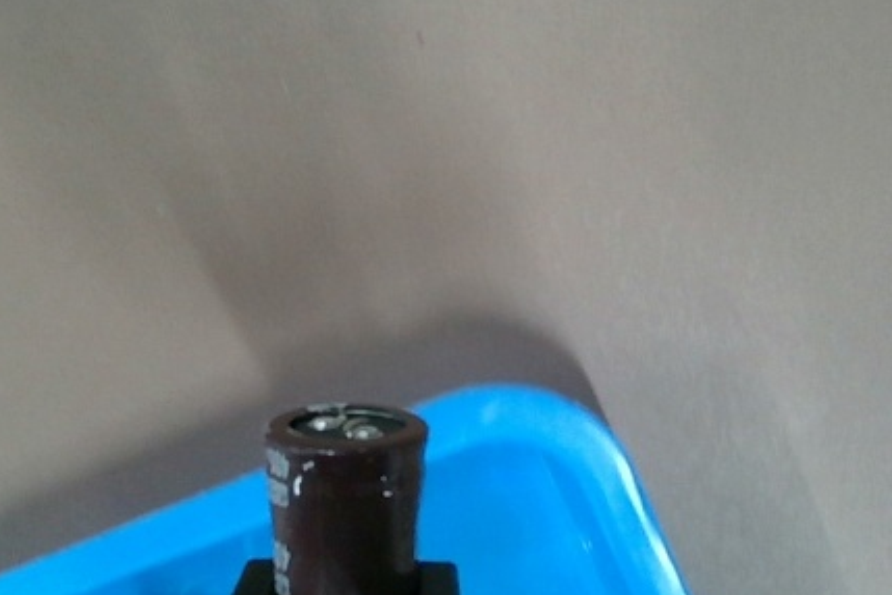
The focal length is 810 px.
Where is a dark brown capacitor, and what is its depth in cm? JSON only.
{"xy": [344, 585], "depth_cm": 13.6}
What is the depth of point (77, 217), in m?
0.241
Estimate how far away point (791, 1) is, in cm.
20.0
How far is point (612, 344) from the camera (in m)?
0.230
